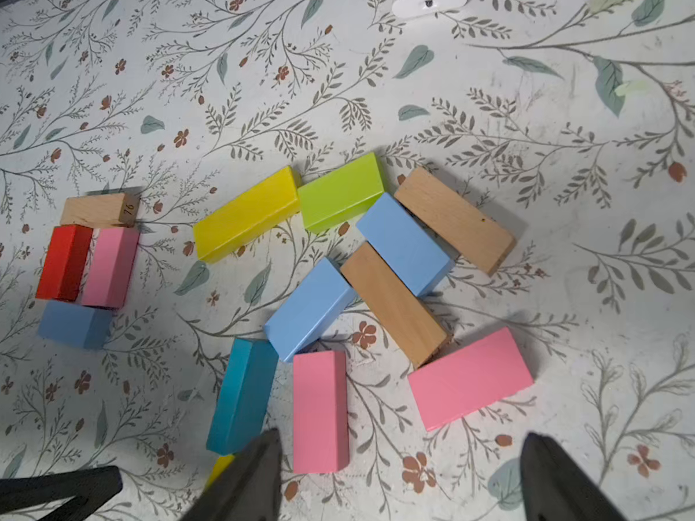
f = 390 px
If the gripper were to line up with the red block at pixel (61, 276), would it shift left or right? For the red block at pixel (61, 276), it's left.
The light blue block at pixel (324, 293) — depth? Close to 24.6 cm.
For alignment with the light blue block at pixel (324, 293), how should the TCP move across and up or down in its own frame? Go 5.3 cm to the left and 5.3 cm down.
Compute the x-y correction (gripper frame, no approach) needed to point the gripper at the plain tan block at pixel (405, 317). The in-plane displacement from the gripper axis to the plain tan block at pixel (405, 317) amounts to 0.2 cm to the left and 5.3 cm down.
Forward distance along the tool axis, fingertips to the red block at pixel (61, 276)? 21.3 cm forward.
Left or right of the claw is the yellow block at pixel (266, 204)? Left, as far as I can tell.
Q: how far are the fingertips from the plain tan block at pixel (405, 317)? The gap is 13.0 cm.
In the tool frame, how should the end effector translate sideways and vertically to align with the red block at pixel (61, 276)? The in-plane displacement from the gripper axis to the red block at pixel (61, 276) amounts to 29.2 cm to the left and 8.8 cm down.
